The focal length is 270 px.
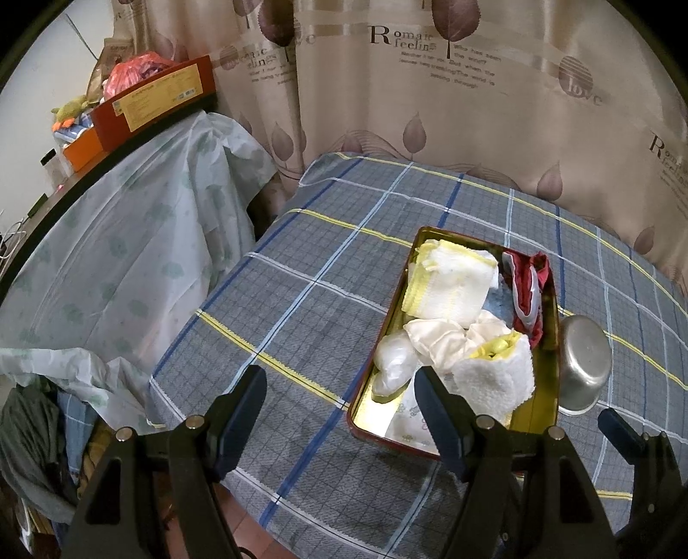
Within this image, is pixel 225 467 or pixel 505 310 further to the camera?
pixel 505 310

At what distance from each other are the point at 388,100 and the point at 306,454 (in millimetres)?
575

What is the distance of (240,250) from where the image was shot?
807mm

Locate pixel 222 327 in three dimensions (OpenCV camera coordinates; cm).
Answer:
(-13.7, 3.7, 28.7)

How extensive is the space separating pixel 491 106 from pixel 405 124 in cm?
18.1

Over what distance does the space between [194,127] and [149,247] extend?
1.123ft

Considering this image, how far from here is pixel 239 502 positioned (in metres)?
0.17

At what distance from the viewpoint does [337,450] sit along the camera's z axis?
0.20 m

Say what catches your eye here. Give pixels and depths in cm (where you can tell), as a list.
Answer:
- gray checked cloth (301, 301): 30.2 cm
- red plastic bag (131, 71)
- red box (155, 97)
- big tan curtain (452, 108): 35.0 cm
- dark shelf (129, 142)

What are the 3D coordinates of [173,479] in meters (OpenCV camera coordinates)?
(-0.042, 0.046, 0.045)

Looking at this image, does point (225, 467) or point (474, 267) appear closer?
point (225, 467)

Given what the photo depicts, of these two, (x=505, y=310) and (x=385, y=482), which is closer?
(x=385, y=482)

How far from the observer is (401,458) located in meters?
0.19

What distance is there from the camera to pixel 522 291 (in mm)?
201

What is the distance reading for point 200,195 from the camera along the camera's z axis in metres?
0.61

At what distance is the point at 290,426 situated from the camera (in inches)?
8.50

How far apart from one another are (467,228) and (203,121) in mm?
699

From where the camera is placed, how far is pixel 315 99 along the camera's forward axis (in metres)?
0.40
